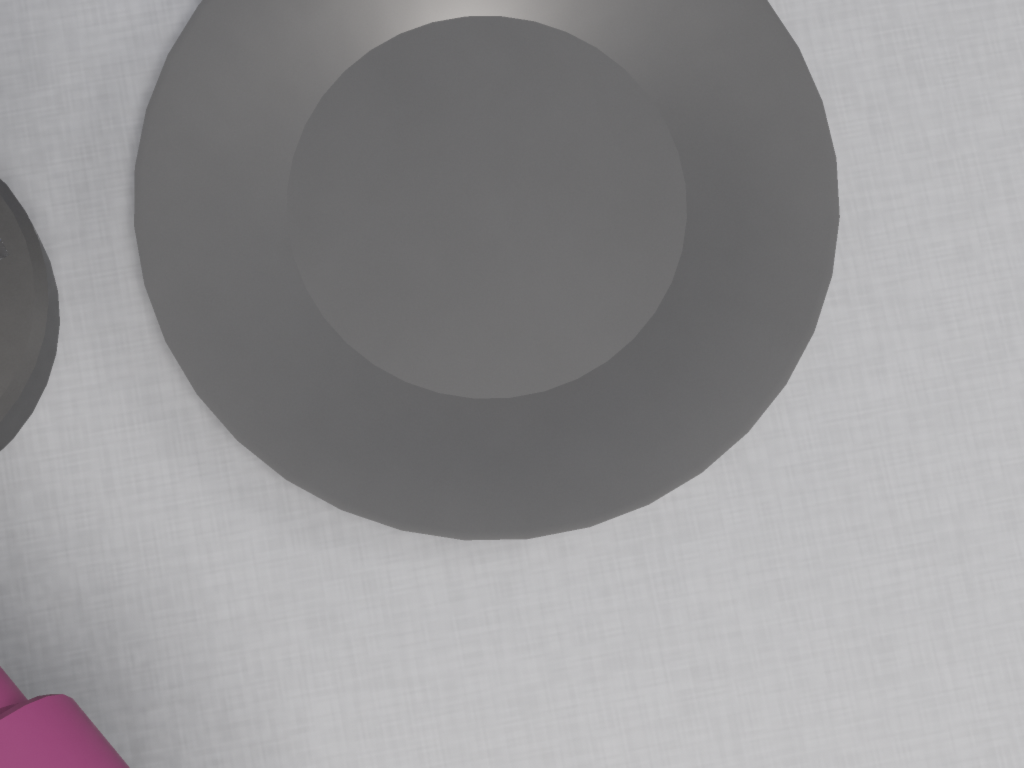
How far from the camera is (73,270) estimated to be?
2.850 ft

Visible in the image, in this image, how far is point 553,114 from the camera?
88.4 cm

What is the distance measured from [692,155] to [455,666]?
20.0cm

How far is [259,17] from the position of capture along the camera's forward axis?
0.878m

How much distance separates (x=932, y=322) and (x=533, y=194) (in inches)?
5.84

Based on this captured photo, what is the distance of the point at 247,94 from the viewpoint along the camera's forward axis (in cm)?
87.4

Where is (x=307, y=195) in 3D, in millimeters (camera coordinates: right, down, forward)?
(-72, -67, 874)

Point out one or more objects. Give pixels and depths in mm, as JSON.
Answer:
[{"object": "plate", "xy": [486, 245], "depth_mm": 872}]

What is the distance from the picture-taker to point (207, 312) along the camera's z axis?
0.852 metres

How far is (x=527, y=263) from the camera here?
0.871 meters

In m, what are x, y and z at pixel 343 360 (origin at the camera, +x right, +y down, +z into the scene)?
(-0.059, -0.008, 0.858)

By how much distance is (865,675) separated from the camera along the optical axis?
845 millimetres

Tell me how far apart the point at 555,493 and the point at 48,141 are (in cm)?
22.1

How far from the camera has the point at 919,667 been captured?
2.778 ft

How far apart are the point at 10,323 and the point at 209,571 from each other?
0.108m
